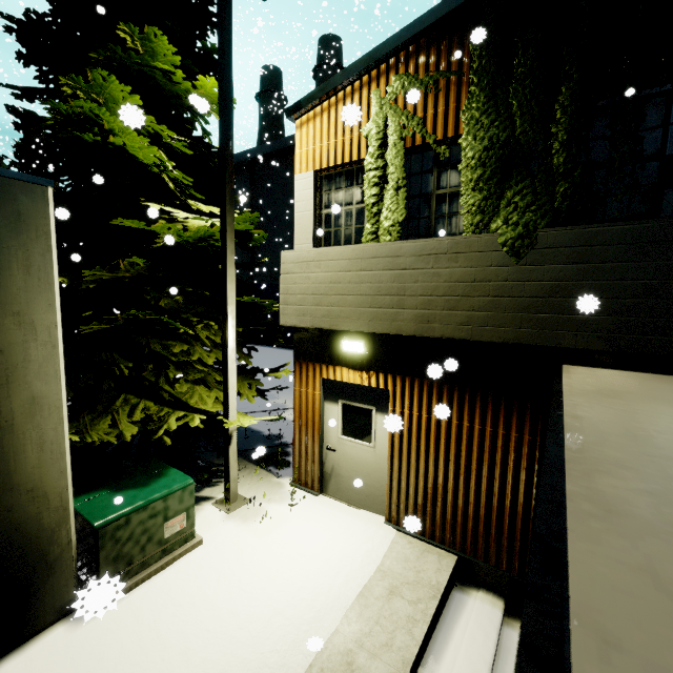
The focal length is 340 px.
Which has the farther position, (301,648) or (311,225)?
(311,225)

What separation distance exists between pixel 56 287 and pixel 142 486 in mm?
3040

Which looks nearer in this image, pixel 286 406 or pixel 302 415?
pixel 302 415

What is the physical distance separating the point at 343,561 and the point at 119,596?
14.9 feet

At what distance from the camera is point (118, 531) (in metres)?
4.38

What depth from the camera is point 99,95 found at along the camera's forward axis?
568 centimetres

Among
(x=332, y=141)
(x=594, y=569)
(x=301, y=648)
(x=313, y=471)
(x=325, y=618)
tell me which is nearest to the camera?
(x=594, y=569)

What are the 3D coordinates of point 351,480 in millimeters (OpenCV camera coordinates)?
(301, 2836, 6648)

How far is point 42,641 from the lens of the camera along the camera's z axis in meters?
3.82

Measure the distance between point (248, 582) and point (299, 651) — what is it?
1.22 metres

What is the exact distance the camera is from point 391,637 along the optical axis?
407 centimetres

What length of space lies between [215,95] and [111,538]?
7959mm

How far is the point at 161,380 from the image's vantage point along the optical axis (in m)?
6.60

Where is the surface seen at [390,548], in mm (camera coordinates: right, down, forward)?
(892, 3490, 5543)

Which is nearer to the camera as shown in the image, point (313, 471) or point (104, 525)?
point (104, 525)

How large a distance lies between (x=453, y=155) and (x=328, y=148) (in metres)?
2.32

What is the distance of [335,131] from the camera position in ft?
20.0

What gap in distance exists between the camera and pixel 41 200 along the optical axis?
362cm

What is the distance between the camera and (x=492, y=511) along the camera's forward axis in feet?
16.7

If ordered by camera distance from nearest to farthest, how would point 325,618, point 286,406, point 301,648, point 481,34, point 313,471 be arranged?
point 481,34 → point 301,648 → point 325,618 → point 313,471 → point 286,406

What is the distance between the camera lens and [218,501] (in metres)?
6.50

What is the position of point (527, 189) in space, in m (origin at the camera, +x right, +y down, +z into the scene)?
(2.50, -1.92, 4.41)

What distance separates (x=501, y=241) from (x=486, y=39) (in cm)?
274
